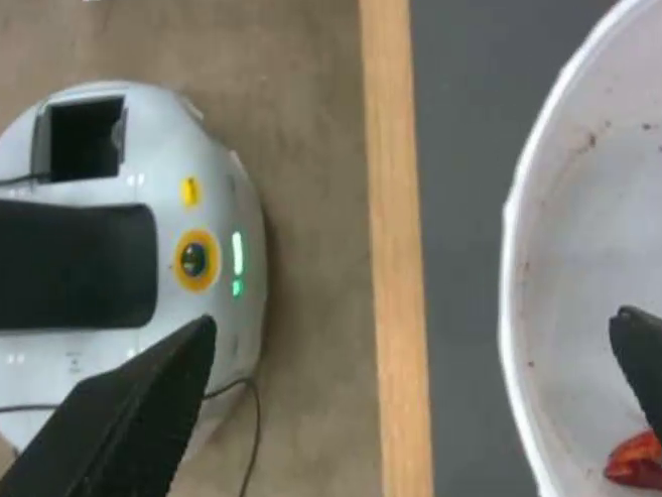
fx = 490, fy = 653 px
- viewer distance to the worktop @ (386, 215): 32.2 centimeters
- lens-to-spot at pixel (379, 171) distance: 32.4 centimeters
- the spot at pixel (326, 405) z-depth: 115.5 centimeters
